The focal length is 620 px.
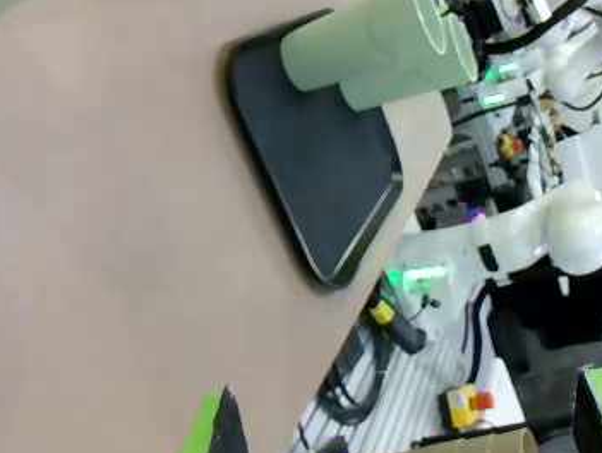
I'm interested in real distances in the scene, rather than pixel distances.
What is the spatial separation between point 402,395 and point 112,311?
0.765 m

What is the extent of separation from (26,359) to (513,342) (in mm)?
2607

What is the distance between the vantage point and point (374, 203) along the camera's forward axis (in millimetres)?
774

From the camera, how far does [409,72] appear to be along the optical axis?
68.8 centimetres

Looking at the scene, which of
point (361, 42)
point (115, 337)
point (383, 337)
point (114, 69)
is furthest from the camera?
point (383, 337)

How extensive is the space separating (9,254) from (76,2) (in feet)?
0.617

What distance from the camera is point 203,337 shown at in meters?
0.445

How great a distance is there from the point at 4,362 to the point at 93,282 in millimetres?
84

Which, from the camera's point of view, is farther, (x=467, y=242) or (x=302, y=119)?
(x=467, y=242)

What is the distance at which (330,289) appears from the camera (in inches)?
23.43

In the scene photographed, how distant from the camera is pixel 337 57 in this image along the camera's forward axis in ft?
2.013

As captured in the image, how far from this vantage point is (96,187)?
38.9 cm

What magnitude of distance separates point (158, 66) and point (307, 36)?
21.1 cm

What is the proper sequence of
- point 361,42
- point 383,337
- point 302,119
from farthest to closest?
point 383,337
point 302,119
point 361,42

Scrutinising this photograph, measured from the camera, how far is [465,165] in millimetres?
2779

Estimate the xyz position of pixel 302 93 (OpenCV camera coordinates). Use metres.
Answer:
(0.001, -0.143, 0.666)

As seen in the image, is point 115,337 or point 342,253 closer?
point 115,337

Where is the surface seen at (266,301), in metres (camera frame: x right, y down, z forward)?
(-0.029, 0.063, 0.525)

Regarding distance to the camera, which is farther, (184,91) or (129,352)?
(184,91)

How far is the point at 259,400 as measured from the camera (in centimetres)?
48.2

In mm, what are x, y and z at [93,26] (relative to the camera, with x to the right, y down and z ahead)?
(-150, -137, 411)

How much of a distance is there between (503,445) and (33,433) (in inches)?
24.32

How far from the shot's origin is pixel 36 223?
1.117 ft
